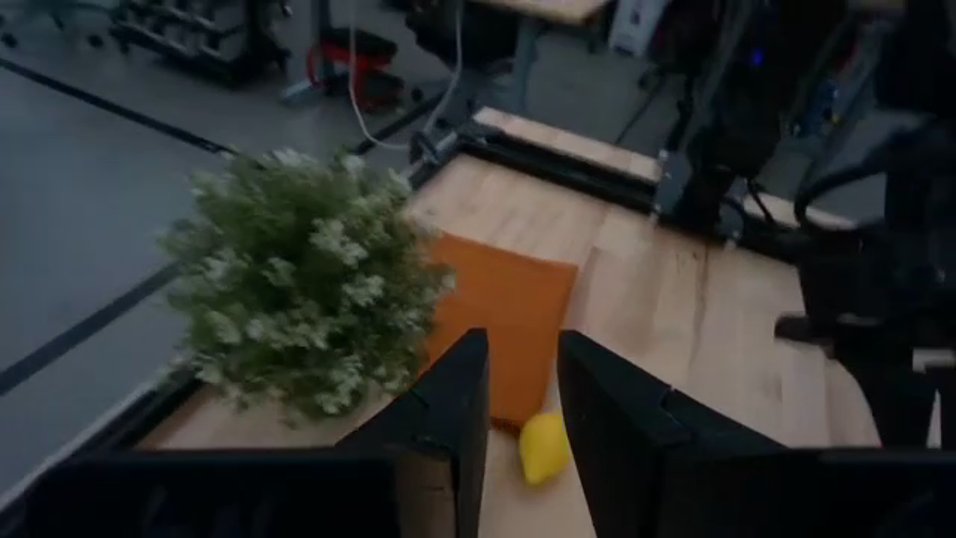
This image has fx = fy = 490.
Fingertips to the plant: how far?
A. 40.6 centimetres
B. 10.2 centimetres
C. 20.3 centimetres
D. 5.1 centimetres
C
How far must I push the gripper forward so the fingertips line up with the lemon?
A. 45.1 centimetres
B. 20.9 centimetres
B
Does reaching the lemon mean moving the hand left or right?
A. left
B. right
B
As the gripper's camera sees it, which way, up or down, to aim at the lemon?
A. down
B. up
A
